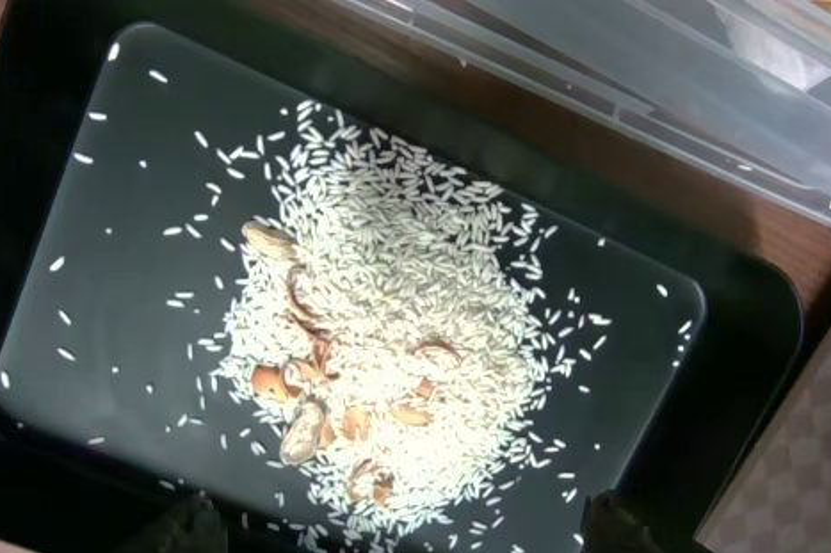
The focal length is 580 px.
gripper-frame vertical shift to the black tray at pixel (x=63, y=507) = down 8 centimetres
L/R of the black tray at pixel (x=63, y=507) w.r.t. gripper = left
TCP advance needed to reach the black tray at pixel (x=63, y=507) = 9 centimetres
